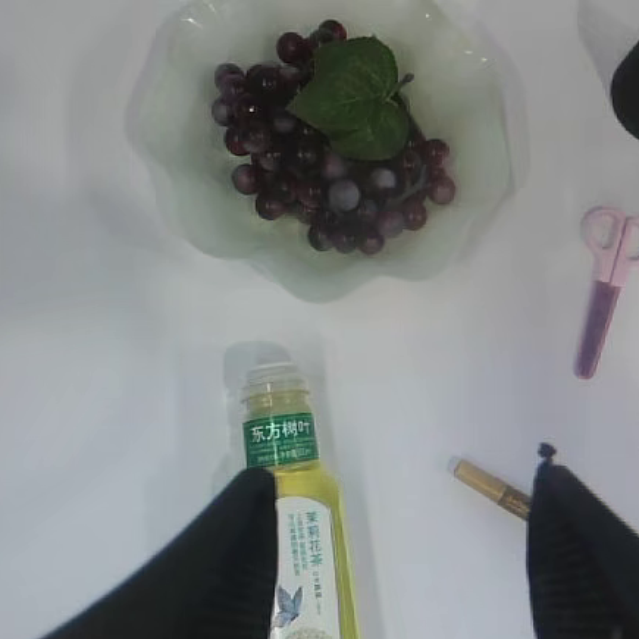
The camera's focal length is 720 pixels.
Input: how far forward along the gripper's pointing direction is the pink scissors relative to the finger tips
In cm, please.
Output: 40 centimetres
Input: how far forward along the gripper's pointing direction is the gold glue pen relative to the finger tips
In cm, please.
Output: 28 centimetres
Input: quick check: the gold glue pen left or right of the tool tip
Output: right
Input: The pink scissors, relative to the gripper: left side or right side?
Output: right
